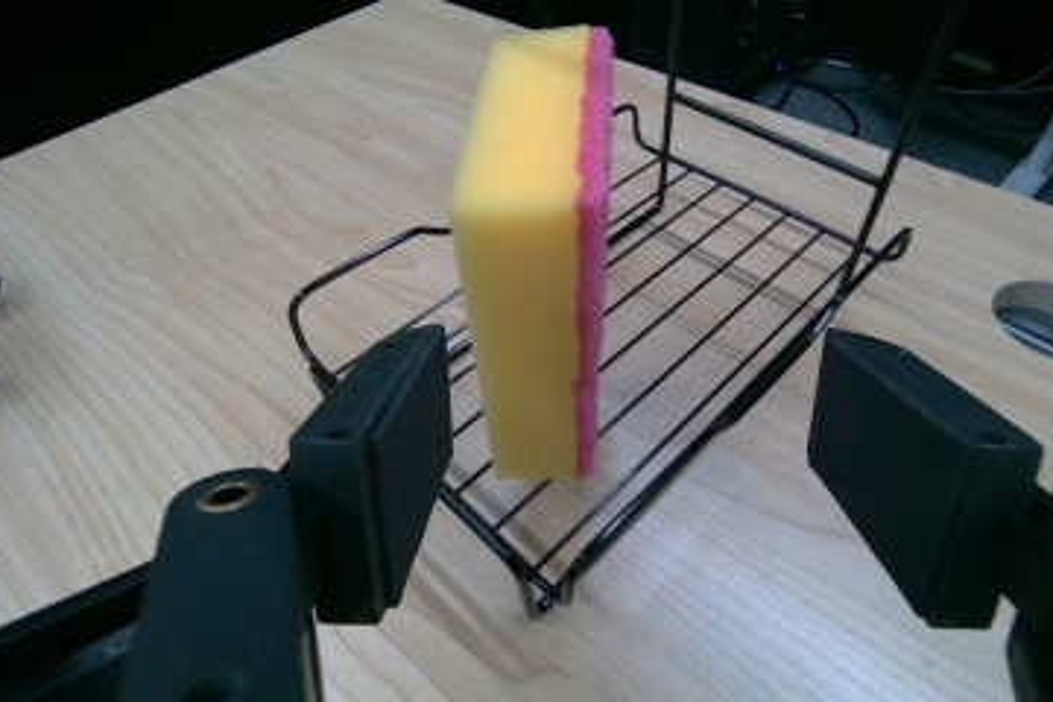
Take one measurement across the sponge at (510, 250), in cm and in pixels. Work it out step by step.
Real size ≈ 2.9 cm
Edges: (458, 248), (604, 255)
Size in the image = √((604 - 458)² + (255 - 248)²) = 146 px
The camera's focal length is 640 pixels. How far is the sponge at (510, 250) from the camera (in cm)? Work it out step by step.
Distance from the camera = focal length · real size / size in the image = 640 · 2.9 / 146 = 12.7 cm
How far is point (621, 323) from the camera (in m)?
0.290
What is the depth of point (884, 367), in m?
0.087
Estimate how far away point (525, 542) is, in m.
0.223
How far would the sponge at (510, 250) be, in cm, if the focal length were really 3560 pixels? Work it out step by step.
Distance from the camera = focal length · real size / size in the image = 3560 · 2.9 / 146 = 70.7 cm
